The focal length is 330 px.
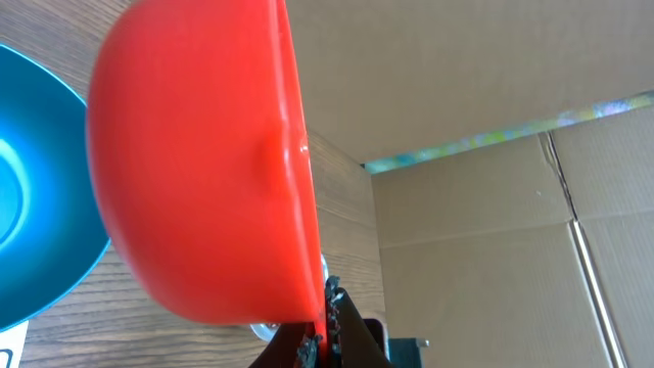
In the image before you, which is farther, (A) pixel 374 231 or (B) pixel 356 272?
(A) pixel 374 231

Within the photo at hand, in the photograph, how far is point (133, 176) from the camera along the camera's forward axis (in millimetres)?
61

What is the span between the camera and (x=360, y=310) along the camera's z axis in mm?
721

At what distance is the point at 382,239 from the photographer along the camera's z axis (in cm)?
90.1

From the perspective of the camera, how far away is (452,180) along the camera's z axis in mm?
858

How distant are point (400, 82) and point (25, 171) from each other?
0.53 metres

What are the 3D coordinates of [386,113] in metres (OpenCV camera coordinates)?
(0.120, -0.146, 0.686)

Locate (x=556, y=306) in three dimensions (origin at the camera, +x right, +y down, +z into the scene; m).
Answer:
(0.458, 0.244, 0.660)

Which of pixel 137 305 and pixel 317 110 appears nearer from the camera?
pixel 137 305

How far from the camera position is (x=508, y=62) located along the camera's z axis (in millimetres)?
564

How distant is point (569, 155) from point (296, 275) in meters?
0.86

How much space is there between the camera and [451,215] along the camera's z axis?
32.72 inches

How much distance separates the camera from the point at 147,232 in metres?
0.06

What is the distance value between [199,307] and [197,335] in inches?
14.06

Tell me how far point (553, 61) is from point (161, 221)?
2.270 feet

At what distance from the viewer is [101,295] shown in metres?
0.30

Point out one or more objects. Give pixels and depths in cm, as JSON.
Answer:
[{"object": "bowl", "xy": [31, 205], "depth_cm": 23.9}]

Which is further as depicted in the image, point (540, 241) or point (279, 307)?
point (540, 241)
